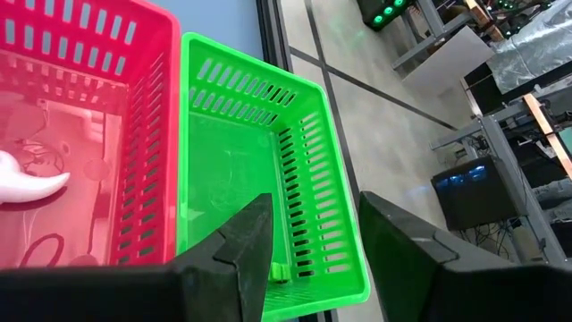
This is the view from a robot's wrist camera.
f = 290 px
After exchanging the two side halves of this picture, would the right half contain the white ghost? yes
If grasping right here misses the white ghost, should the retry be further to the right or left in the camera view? left
